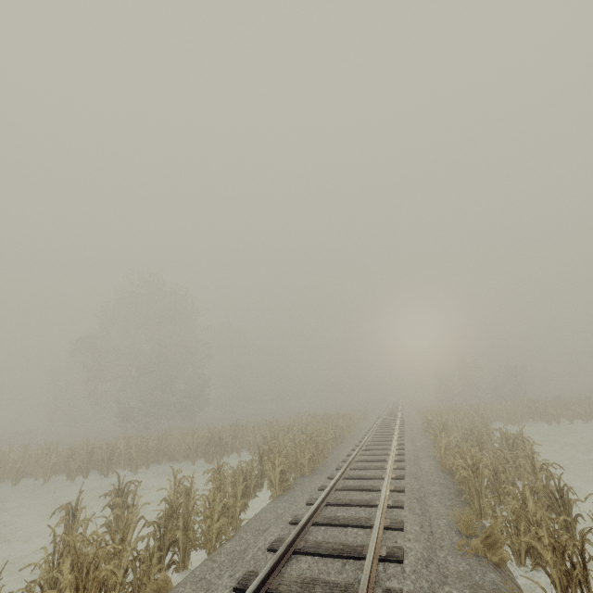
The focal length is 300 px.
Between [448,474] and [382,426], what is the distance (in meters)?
12.4

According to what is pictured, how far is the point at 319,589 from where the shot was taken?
14.3 feet

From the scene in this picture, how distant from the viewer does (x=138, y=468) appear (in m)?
16.5

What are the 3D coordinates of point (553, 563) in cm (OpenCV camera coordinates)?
(384, 399, 443)

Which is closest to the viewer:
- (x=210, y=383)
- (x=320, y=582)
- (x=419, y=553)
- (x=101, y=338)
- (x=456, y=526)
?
(x=320, y=582)

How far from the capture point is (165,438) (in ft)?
62.4

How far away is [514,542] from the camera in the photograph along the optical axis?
5.89m

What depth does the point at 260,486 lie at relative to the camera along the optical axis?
12.1m

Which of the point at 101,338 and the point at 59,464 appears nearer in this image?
the point at 59,464

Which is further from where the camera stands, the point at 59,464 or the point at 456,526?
the point at 59,464

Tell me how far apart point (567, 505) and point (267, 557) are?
21.8ft

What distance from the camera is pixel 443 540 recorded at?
231 inches

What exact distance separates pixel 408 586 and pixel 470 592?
36.1 inches

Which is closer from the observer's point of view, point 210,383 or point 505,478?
point 505,478

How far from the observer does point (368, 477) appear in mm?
9719

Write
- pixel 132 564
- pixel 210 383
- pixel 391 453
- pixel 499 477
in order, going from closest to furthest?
pixel 132 564
pixel 499 477
pixel 391 453
pixel 210 383

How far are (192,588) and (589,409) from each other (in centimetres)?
2945

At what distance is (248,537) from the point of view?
21.8 feet

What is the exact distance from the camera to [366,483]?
934 cm

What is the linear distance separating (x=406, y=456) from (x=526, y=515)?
6703 millimetres
